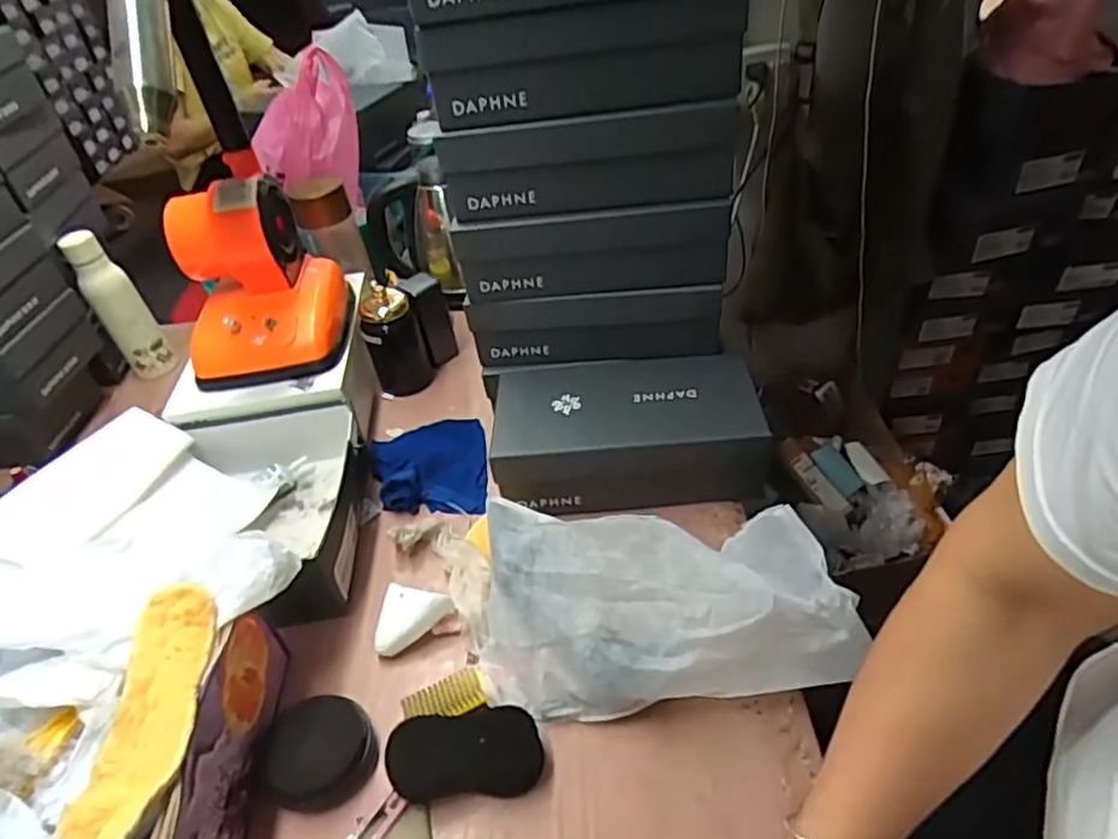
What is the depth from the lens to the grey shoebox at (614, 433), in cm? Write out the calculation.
Edges: (489, 447), (769, 425)
True size across the line of sight ≈ 33.0 cm
Size in the image = √((769 - 489)² + (447 - 425)²) = 281 px
Focal length ≈ 710 px
Distance from the camera = focal length × true size / size in the image = 710 × 33.0 / 281 = 83.4 cm
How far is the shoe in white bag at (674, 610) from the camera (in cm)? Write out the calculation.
Edges: (484, 613), (862, 623)
True size across the line of sight ≈ 34.9 cm
Size in the image = √((862 - 484)² + (623 - 613)²) = 378 px
Distance from the camera = focal length × true size / size in the image = 710 × 34.9 / 378 = 65.6 cm
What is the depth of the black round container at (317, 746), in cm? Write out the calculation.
Edges: (262, 753), (377, 753)
True size across the line of sight ≈ 10.2 cm
Size in the image = 377 - 262 = 115 px
Distance from the camera = focal length × true size / size in the image = 710 × 10.2 / 115 = 63.0 cm
